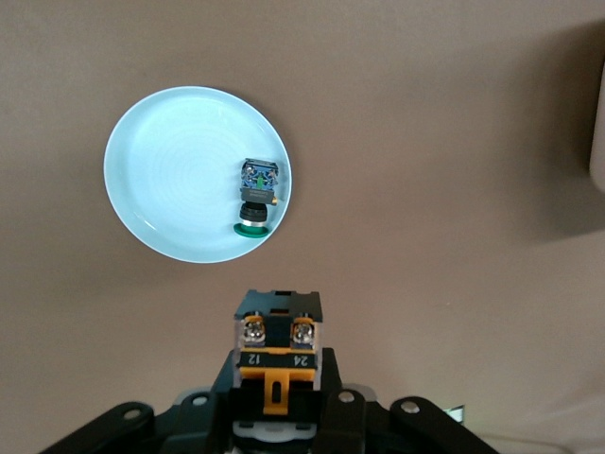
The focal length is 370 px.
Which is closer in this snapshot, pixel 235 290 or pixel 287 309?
pixel 287 309

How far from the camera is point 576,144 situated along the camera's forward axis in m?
0.426

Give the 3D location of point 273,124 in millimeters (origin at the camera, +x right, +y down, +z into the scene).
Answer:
(-33, -109, 376)

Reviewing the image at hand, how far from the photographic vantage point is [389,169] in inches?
16.20

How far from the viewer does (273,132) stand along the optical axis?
361 millimetres

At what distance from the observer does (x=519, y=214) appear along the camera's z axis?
0.456 m

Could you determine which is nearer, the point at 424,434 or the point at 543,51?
the point at 424,434

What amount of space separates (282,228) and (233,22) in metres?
0.213

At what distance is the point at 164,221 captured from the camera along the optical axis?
401mm

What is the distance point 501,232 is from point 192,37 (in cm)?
41.7

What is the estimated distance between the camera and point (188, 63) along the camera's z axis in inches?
13.55

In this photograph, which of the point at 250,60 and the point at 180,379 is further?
the point at 180,379

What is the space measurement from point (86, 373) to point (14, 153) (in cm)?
28.4

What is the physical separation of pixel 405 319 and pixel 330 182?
22.6 cm

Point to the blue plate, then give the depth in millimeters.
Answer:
(170,179), 383 millimeters

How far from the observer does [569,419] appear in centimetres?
63.9

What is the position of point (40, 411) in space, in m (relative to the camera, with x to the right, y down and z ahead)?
(-0.356, 0.242, 0.487)

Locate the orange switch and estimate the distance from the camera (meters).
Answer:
[277, 356], 0.120 meters

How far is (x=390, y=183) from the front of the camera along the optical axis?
1.374 ft
